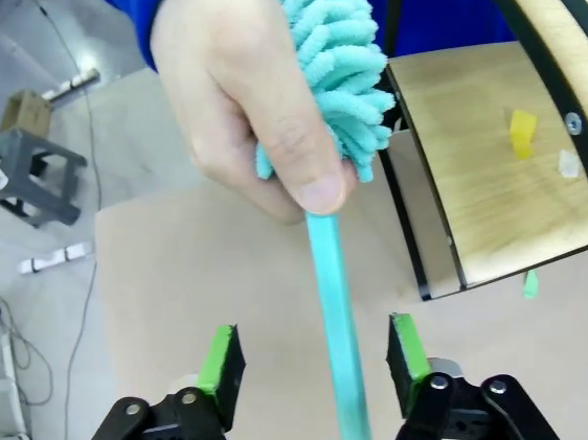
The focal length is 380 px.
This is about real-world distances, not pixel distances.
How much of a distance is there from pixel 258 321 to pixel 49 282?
4.938 feet

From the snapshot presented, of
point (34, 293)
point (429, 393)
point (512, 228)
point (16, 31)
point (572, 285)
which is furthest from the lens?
point (16, 31)

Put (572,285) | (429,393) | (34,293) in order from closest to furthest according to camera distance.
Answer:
(429,393)
(572,285)
(34,293)

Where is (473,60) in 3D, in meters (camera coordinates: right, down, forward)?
(0.160, -0.143, 0.293)

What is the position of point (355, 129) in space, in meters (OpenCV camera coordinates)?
(0.024, -0.036, 0.147)

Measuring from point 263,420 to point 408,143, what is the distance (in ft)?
1.227

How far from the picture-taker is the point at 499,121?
274mm

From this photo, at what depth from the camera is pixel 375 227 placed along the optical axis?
431 millimetres

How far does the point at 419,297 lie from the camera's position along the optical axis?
40.3 cm

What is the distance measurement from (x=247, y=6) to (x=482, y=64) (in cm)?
26.4

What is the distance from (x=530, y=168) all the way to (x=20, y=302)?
1971mm

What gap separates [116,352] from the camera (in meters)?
0.434

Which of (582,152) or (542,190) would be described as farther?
(542,190)

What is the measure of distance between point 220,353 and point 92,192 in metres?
1.700

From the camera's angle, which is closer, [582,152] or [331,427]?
[582,152]

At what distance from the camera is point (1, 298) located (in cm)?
148.4

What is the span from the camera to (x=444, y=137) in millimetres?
278

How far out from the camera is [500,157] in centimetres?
26.7

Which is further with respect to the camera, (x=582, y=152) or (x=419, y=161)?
(x=419, y=161)

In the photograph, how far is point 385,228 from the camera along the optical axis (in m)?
0.429

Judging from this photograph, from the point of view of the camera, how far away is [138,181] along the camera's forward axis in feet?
5.032

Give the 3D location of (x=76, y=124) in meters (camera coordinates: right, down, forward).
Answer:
(-1.115, -0.495, 1.696)

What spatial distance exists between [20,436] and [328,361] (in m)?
1.753
